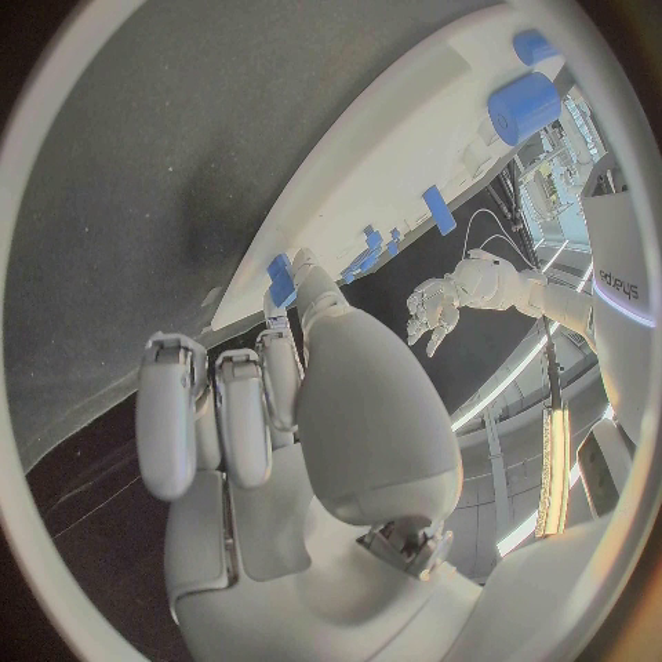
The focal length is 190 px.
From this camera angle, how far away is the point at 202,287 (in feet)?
0.327

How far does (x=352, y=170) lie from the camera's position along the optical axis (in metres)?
0.070

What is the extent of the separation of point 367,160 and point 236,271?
0.092 metres

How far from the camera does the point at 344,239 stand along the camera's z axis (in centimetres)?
14.4

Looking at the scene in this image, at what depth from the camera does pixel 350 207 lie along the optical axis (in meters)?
0.101

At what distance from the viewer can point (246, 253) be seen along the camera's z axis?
10.1 centimetres

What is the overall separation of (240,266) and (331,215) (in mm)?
61

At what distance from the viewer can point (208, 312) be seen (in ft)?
0.449

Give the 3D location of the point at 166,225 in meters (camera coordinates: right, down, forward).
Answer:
(-0.058, -0.031, 0.048)

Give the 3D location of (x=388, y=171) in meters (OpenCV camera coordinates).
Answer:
(0.034, -0.068, 0.082)

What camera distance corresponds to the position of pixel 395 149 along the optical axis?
6.6cm

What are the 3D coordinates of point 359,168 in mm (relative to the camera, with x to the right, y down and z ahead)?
(15, -58, 71)

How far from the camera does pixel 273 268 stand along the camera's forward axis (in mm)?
119

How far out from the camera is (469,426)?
2350 millimetres
